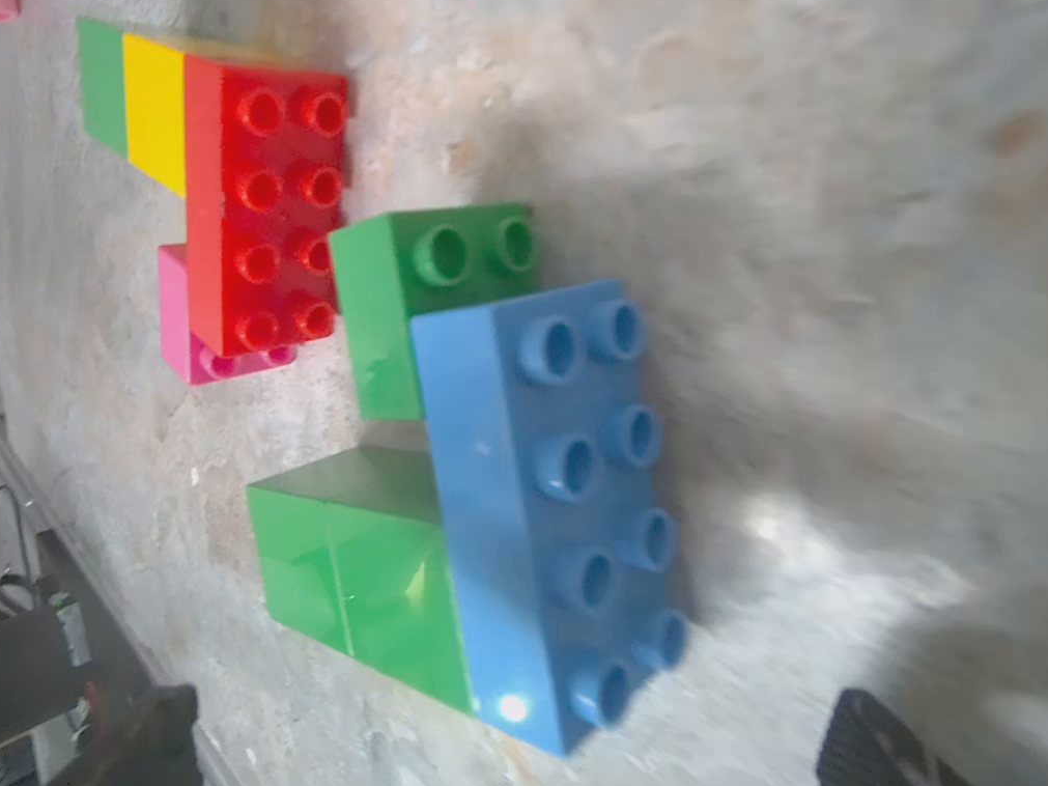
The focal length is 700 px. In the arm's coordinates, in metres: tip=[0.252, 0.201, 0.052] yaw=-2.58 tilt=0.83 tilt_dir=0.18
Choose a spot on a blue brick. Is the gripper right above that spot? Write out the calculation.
Blue brick: at (537, 501)
Going straight down, the gripper lands at: (539, 692)
Gap right in the picture ~ -0.002 m
Gap up in the picture ~ 0.026 m
Picture right, in the arm's axes = (cos(yaw), sin(yaw)) = (cos(-2.58), sin(-2.58)) = (-0.846, -0.533)
Picture up, in the arm's axes = (-sin(yaw), cos(yaw)) = (0.533, -0.846)
Move = gap right * picture right + gap up * picture up = -0.002 * (-0.846, -0.533) + 0.026 * (0.533, -0.846) = (0.016, -0.021) m
Target = tip + move = (0.252, 0.201) + (0.016, -0.021) = (0.268, 0.180) m
Distance to move = sqrt(0.016**2 + (-0.021)**2) = 0.026 m
Lined up (within 0.02 m)? 0.026 >= 0.02, so no
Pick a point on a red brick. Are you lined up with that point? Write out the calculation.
Red brick: at (278, 199)
Going straight down, the gripper lands at: (539, 692)
Gap right in the picture ~ -0.095 m
Gap up in the picture ~ 0.062 m
Picture right, in the arm's axes = (cos(yaw), sin(yaw)) = (cos(-2.58), sin(-2.58)) = (-0.846, -0.533)
Picture up, in the arm's axes = (-sin(yaw), cos(yaw)) = (0.533, -0.846)
Move = gap right * picture right + gap up * picture up = -0.095 * (-0.846, -0.533) + 0.062 * (0.533, -0.846) = (0.113, -0.002) m
Target = tip + move = (0.252, 0.201) + (0.113, -0.002) = (0.365, 0.199) m
Distance to move = sqrt(0.113**2 + (-0.002)**2) = 0.113 m
Lined up (within 0.02 m)? 0.113 >= 0.02, so no
